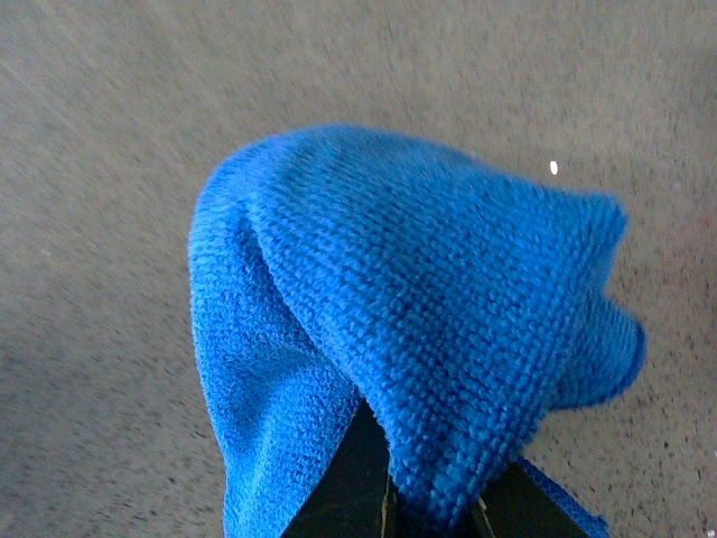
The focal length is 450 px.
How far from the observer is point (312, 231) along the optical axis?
7.9 centimetres

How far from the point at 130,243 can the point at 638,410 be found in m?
0.296

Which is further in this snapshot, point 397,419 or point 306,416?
point 306,416

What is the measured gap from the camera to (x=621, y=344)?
0.111 m

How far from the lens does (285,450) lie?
0.362ft

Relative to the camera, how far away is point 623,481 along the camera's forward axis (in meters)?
0.207

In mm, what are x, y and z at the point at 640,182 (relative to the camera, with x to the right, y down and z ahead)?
(160, -53, 252)

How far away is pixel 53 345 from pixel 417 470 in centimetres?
26.8

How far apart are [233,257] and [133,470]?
0.629ft

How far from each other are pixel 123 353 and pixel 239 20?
0.239m

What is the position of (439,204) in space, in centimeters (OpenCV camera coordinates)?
(1.5, -1.3, 8.1)

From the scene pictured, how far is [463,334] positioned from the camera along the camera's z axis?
2.70 inches

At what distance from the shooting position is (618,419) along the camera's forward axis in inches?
8.47

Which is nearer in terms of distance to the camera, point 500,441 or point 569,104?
point 500,441

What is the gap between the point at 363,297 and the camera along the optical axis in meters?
0.070

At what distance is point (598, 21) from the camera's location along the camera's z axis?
288 mm

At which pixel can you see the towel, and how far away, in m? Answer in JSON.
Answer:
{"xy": [415, 315], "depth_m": 0.068}

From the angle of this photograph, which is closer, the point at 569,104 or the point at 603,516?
the point at 603,516
